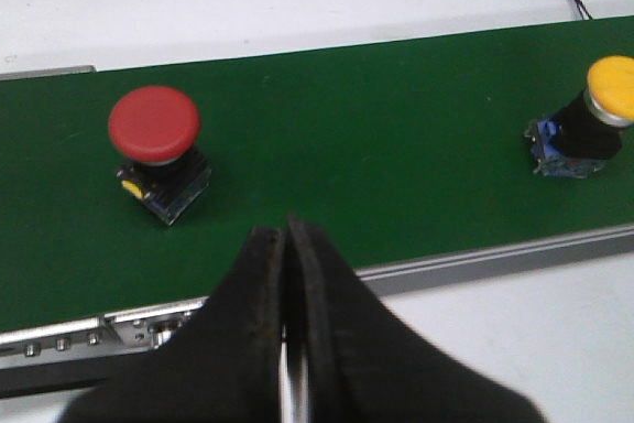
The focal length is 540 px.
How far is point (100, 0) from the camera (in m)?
0.45
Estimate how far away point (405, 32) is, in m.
0.47
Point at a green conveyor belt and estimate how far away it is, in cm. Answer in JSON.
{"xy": [390, 142], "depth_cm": 32.6}
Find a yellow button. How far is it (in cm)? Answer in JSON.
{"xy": [610, 74], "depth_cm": 26.8}
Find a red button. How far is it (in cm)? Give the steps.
Pixel: (153, 122)
Opposite edges: (109, 125), (199, 125)
Span in pixels = 199 − 109 = 90 px
Real span ≈ 3.8 cm
Distance from the camera = focal length × real span ÷ span in pixels = 540 × 3.8 ÷ 90 = 22.8 cm
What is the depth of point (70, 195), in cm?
29.1
